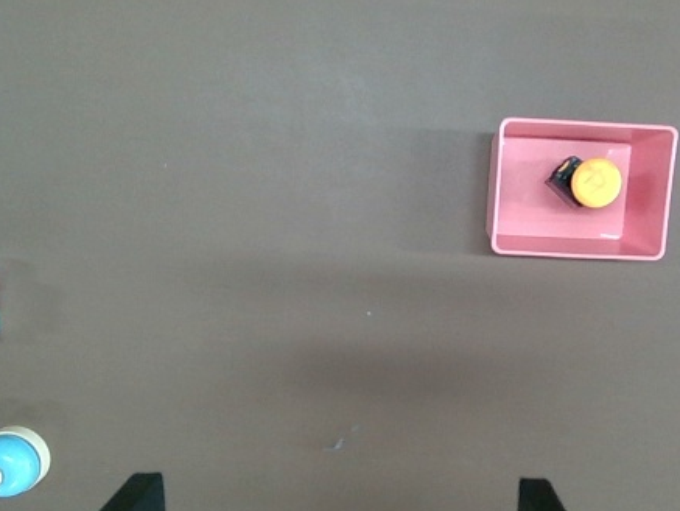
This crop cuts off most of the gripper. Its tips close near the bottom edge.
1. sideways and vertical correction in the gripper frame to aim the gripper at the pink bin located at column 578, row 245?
Right: 18.6 centimetres; up: 4.1 centimetres.
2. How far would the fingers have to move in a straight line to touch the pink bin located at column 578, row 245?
42.6 centimetres.
